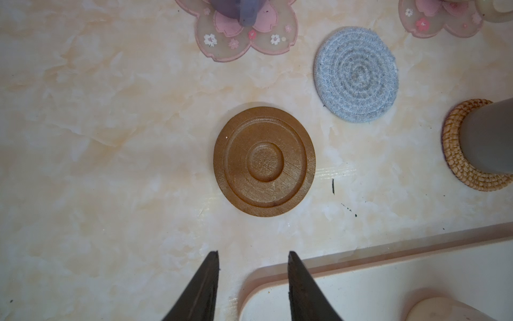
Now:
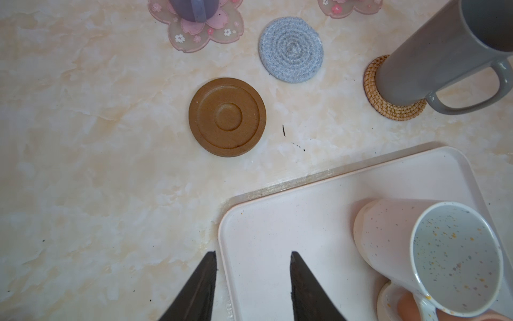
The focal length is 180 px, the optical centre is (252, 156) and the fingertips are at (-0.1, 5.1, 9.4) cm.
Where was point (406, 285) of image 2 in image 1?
out of view
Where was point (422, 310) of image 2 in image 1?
out of view
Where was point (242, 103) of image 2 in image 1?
[285, 144]
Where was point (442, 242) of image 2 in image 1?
out of view
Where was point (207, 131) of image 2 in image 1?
[236, 179]
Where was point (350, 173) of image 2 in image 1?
[409, 258]
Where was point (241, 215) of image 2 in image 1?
[268, 294]
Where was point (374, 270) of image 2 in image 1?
out of view
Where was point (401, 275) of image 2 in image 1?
out of view
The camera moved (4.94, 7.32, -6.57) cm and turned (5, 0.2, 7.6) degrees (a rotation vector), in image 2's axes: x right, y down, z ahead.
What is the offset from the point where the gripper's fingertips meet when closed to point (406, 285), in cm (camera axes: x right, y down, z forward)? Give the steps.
In image 1: out of view, so can't triangulate
Depth ≈ 16.8 cm
Right of the camera ≈ 14.5 cm
Down from the camera ≈ 11.2 cm
Offset = (right, down, depth) − fingertips = (14.5, 11.2, 16.8) − (-0.1, 5.1, 9.4) = (14.6, 6.1, 7.4) cm
If I closed now, would that point be between the fingertips? no
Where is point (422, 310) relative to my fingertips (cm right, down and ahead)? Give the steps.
In image 1: out of view, so can't triangulate
Depth ≈ 16.0 cm
Right of the camera ≈ 15.2 cm
Down from the camera ≈ 12.8 cm
Offset = (right, down, depth) − fingertips = (15.2, 12.8, 16.0) − (-0.1, 5.1, 9.4) = (15.3, 7.7, 6.6) cm
If I closed now, would that point be between the fingertips? no
